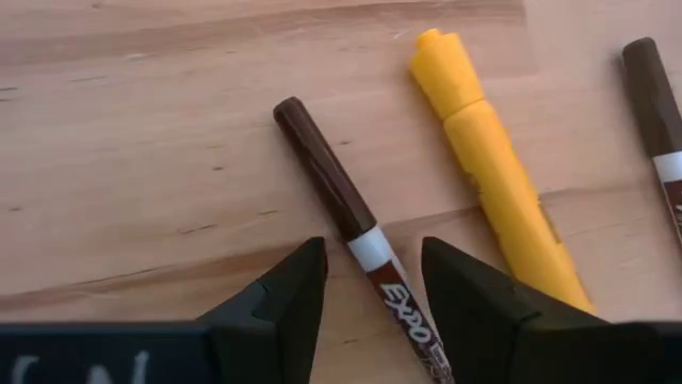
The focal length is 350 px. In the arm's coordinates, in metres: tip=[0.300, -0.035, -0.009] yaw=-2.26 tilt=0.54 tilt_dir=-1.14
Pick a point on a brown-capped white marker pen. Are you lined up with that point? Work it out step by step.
Brown-capped white marker pen: pixel (357, 230)
Going straight down, the gripper lands at: (375, 255)
Gap right in the image ≈ -0.006 m
Gap up in the image ≈ 0.008 m
Image right, in the arm's axes = (cos(yaw), sin(yaw)) = (cos(-2.26), sin(-2.26)) = (-0.636, -0.772)
Image up, in the arm's axes = (-sin(yaw), cos(yaw)) = (0.772, -0.636)
Move = gap right * image right + gap up * image up = -0.006 * (-0.636, -0.772) + 0.008 * (0.772, -0.636) = (0.010, 0.000) m
New position = tip + move = (0.300, -0.035) + (0.010, 0.000) = (0.310, -0.035) m
Length of the move = sqrt(0.010^2 + 0.000^2) = 0.010 m
Lined up (within 0.02 m)? 0.010 < 0.02, so yes
